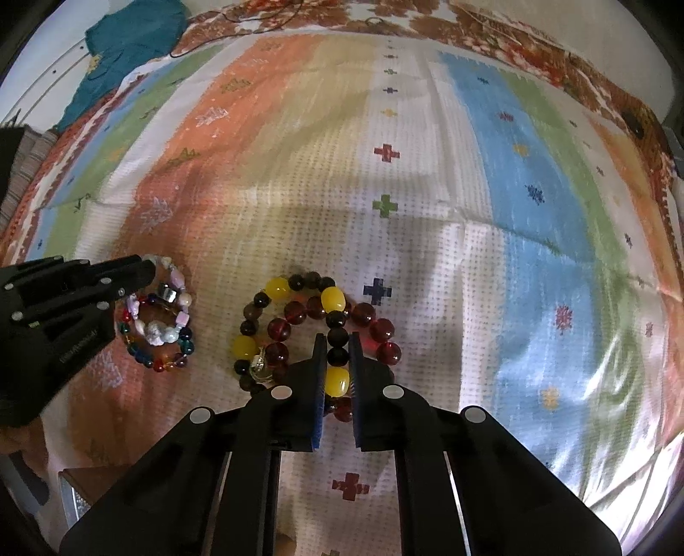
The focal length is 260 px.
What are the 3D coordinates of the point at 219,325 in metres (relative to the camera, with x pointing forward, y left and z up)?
(0.149, 0.075, -0.028)

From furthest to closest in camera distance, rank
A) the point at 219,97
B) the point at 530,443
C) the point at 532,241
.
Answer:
1. the point at 219,97
2. the point at 532,241
3. the point at 530,443

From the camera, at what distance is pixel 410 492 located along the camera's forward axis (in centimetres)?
4.0

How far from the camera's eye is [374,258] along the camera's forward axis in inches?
6.23

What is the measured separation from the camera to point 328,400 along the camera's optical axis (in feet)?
0.409

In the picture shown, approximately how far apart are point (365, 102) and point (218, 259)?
202mm

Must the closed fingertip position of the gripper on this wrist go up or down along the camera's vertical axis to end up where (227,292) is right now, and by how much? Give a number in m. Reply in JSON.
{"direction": "up", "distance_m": 0.029}

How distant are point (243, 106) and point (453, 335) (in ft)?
0.955

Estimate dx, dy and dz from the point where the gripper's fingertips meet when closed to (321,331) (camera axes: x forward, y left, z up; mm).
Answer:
(16, 12, 8)

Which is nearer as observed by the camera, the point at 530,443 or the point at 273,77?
the point at 530,443

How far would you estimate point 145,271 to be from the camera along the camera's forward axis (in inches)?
5.42

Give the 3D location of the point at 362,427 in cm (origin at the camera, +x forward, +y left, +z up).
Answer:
(6.6, -0.6, -4.2)

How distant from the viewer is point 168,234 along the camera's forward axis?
0.570ft

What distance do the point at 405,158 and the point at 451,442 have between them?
19.2 centimetres

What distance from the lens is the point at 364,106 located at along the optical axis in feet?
0.706

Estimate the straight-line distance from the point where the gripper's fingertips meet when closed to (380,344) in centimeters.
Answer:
2.3

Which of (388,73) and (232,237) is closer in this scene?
(232,237)

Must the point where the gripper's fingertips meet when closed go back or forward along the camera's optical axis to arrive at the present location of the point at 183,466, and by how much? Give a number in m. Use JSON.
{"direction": "back", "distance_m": 0.088}

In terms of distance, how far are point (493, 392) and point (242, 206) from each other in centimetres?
20.8

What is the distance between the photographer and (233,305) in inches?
6.02

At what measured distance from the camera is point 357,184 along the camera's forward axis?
17.6cm

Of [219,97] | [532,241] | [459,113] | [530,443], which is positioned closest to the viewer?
[530,443]

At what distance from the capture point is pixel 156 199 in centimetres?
18.6

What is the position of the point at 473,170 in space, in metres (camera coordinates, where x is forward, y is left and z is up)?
(0.184, -0.109, 0.090)

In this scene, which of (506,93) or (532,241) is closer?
(532,241)

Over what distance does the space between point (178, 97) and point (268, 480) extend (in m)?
0.418

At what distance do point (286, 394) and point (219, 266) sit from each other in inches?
4.65
